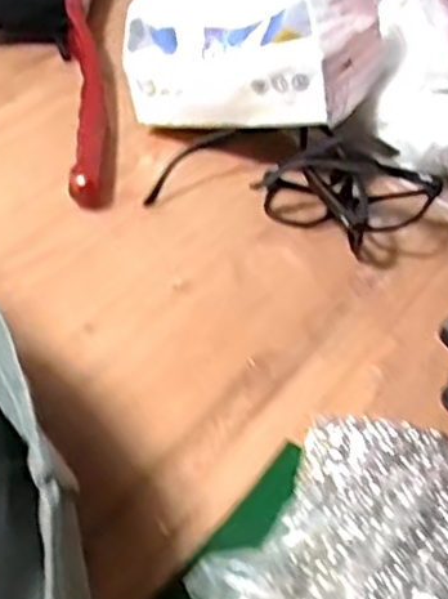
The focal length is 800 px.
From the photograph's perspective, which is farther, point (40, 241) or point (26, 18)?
point (26, 18)

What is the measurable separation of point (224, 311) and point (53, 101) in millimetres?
245

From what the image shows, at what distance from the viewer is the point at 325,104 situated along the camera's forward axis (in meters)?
0.516

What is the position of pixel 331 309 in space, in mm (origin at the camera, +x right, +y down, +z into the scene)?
(67, 7, 490)

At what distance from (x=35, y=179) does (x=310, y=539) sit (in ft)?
1.076

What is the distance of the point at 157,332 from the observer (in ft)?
1.542

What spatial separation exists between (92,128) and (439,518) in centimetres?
36.9

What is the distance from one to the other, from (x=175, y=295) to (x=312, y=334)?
8.8 centimetres

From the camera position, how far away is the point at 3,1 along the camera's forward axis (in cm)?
69.9

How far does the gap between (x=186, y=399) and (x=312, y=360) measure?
7.6 cm

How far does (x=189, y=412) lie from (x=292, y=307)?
0.106 meters

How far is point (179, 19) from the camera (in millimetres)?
563

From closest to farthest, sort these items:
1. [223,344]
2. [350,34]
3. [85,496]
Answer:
[85,496], [223,344], [350,34]

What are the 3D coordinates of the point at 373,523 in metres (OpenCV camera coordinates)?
(0.068, 0.101, 0.350)

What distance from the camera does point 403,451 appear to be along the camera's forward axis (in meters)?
0.368

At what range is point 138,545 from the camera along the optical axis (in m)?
0.380

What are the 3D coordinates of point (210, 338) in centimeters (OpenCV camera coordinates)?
(-0.8, 2.3, 47.1)

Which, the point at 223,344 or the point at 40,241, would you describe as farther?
the point at 40,241

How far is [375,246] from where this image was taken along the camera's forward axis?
1.734ft

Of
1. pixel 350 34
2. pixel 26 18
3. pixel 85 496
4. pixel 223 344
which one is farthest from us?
pixel 26 18

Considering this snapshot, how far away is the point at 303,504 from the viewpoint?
1.182ft

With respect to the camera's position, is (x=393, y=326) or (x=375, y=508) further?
(x=393, y=326)

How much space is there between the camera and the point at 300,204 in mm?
550
